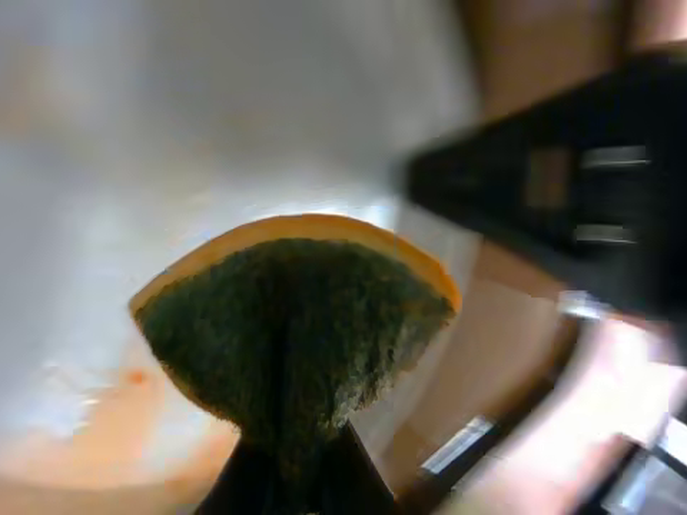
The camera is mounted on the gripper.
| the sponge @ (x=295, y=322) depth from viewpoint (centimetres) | 7.5 |
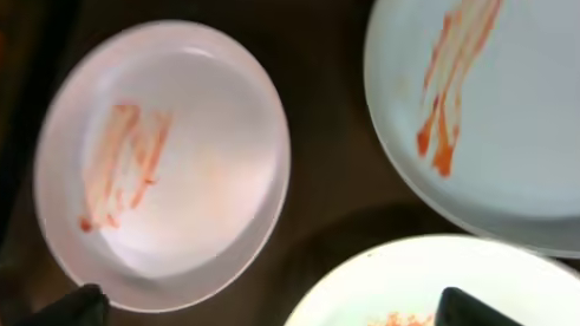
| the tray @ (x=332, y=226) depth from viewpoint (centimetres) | 23.1 |
